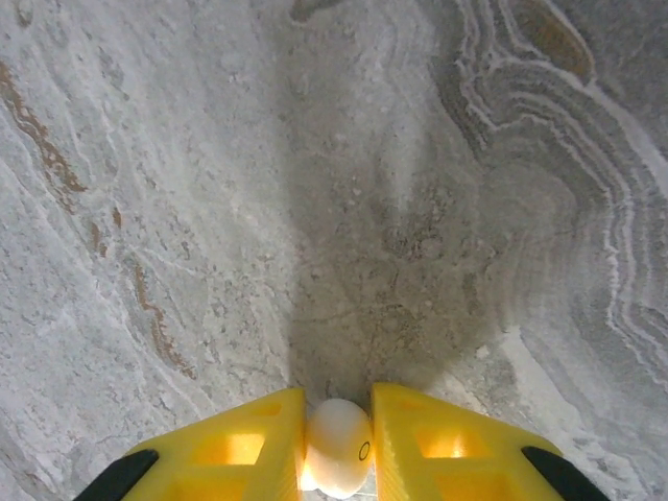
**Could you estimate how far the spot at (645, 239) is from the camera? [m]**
0.068m

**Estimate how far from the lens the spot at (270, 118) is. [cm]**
8.0cm

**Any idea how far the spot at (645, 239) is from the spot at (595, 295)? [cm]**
1.2cm

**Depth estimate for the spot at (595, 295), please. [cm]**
7.3cm

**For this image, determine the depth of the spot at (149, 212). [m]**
0.095m

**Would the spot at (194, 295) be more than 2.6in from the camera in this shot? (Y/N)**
Y

